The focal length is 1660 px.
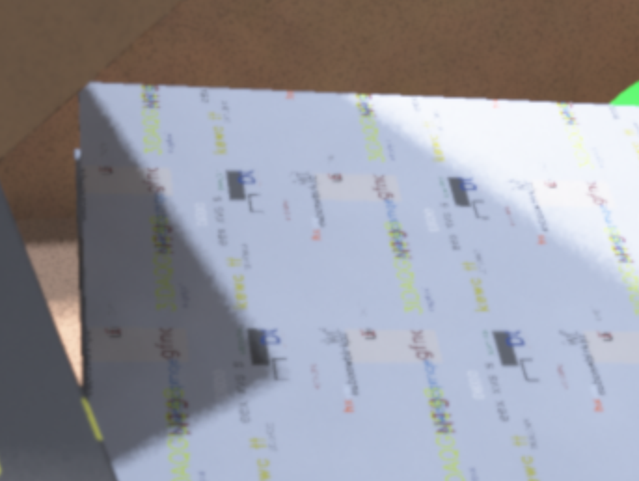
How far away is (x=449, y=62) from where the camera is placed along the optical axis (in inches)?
24.17

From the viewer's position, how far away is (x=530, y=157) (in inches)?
17.26

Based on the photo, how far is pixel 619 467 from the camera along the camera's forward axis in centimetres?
35.6

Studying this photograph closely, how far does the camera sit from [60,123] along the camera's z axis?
59.0 cm

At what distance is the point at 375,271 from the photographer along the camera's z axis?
0.395 m

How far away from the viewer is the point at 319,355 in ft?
1.215

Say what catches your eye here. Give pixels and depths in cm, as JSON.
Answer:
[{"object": "book", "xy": [507, 342], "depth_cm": 38.2}]

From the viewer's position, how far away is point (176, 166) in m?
0.415
